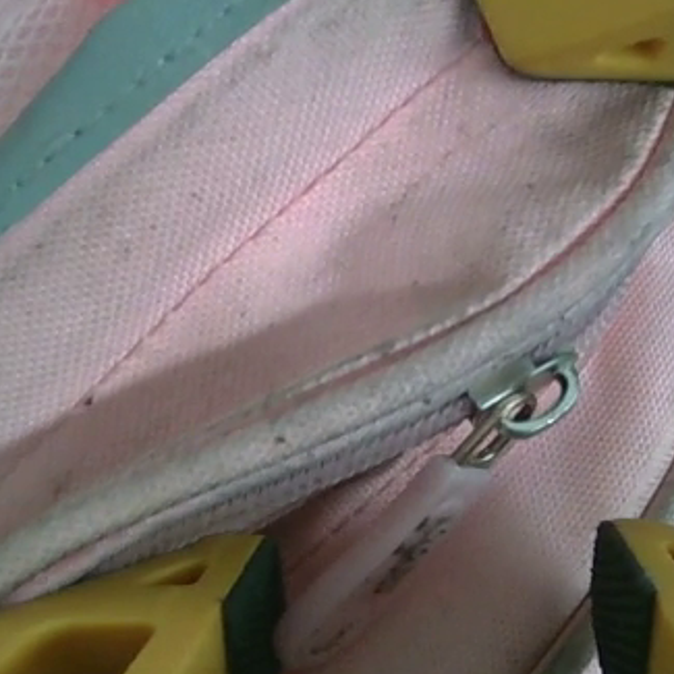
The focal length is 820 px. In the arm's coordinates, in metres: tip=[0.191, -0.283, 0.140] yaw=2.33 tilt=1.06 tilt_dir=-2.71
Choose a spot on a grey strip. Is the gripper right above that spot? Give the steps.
Grey strip: at (193, 11)
Spot straight below the gripper: (430, 574)
Offset right in the picture ≈ -0.041 m
Offset up in the picture ≈ 0.047 m
Picture right, in the arm's axes = (cos(yaw), sin(yaw)) = (cos(2.33), sin(2.33)) = (-0.688, 0.725)
Picture up, in the arm's axes = (-sin(yaw), cos(yaw)) = (-0.725, -0.688)
Move = offset right × picture right + offset up × picture up = -0.041 × (-0.688, 0.725) + 0.047 × (-0.725, -0.688) = (-0.006, -0.062) m
Goal = tip + move = (0.191, -0.283) + (-0.006, -0.062) = (0.185, -0.345) m
Length of the move = √((-0.006)² + (-0.062)²) = 0.062 m
Lined up (within 0.02 m)? 0.062 ≥ 0.02, so no
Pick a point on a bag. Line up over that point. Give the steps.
Bag: at (166, 268)
Spot straight below the gripper: (430, 574)
Offset right in the picture ≈ -0.037 m
Offset up in the picture ≈ 0.025 m
Picture right, in the arm's axes = (cos(yaw), sin(yaw)) = (cos(2.33), sin(2.33)) = (-0.688, 0.725)
Picture up, in the arm's axes = (-sin(yaw), cos(yaw)) = (-0.725, -0.688)
Move = offset right × picture right + offset up × picture up = -0.037 × (-0.688, 0.725) + 0.025 × (-0.725, -0.688) = (0.007, -0.044) m
Goal = tip + move = (0.191, -0.283) + (0.007, -0.044) = (0.198, -0.327) m
Length of the move = √(0.007² + (-0.044)²) = 0.045 m
Lined up before the move (within 0.02 m)? 0.045 ≥ 0.02, so no
